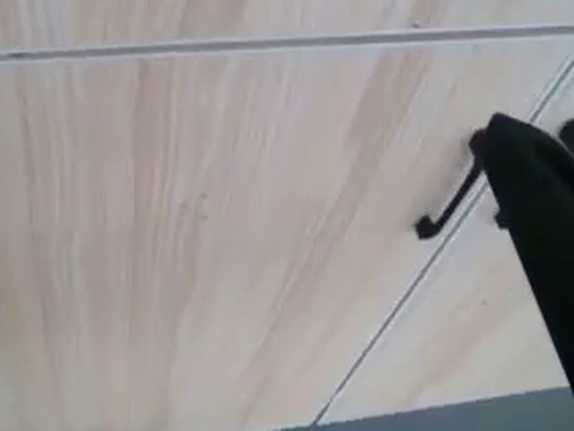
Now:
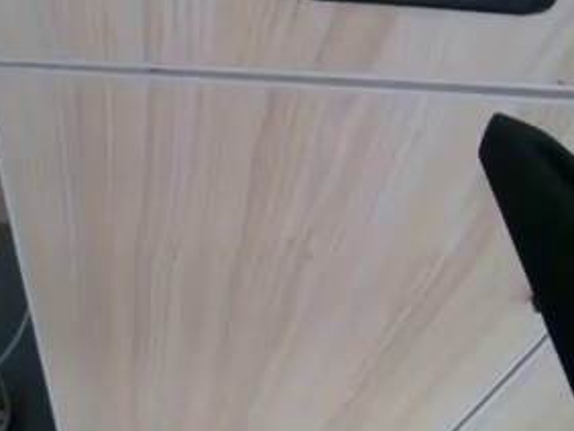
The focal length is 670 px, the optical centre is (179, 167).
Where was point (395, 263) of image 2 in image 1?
[287, 212]
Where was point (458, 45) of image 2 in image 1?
[317, 0]
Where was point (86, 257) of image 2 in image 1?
out of view
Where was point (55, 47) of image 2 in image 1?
out of view
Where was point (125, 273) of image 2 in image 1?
[23, 259]
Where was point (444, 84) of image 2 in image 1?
[309, 38]
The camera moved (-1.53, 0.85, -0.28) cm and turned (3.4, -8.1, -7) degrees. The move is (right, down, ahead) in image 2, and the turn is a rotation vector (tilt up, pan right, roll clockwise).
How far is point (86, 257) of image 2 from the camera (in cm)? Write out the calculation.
Same point in image 1: out of view, so can't triangulate
Depth ≈ 56.0 cm
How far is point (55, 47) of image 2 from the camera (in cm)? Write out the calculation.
Same point in image 1: out of view, so can't triangulate
Depth ≈ 37.3 cm
